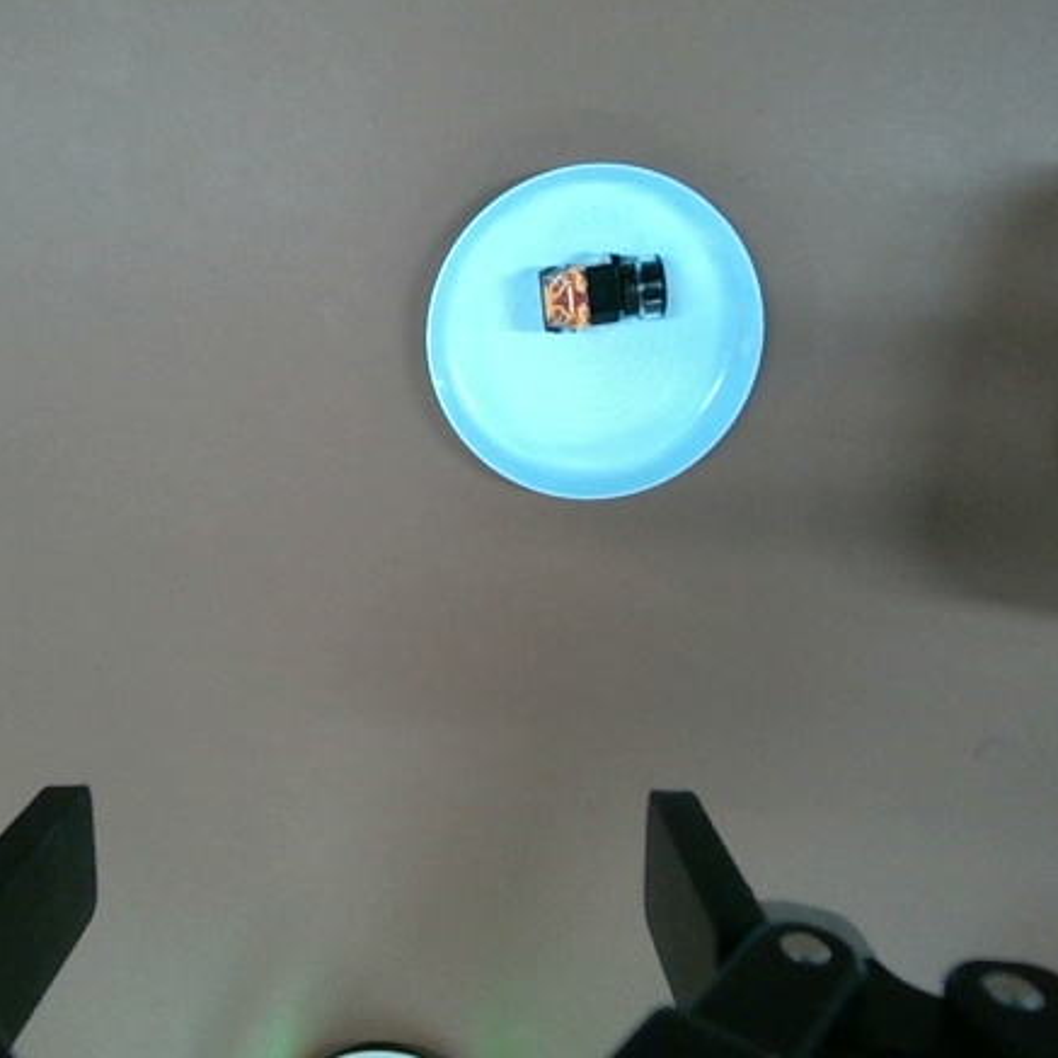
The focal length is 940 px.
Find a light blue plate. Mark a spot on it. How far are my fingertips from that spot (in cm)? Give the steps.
Where the fingertips would meet: at (370, 842), depth ≈ 16.4 cm
Light blue plate: at (606, 410), depth ≈ 54.6 cm
Ahead = object depth - fingertip depth = 54.6 - 16.4 = 38.2 cm
Right of the fingertips ≈ 11.3 cm
Down from the fingertips ≈ -10.7 cm
Total distance = √(ahead² + right² + down²) = √(38.2² + 11.3² + (-10.7)²) = 41.2 cm
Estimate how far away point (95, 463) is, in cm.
57.1
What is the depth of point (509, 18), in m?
0.497
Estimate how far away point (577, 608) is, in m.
0.586
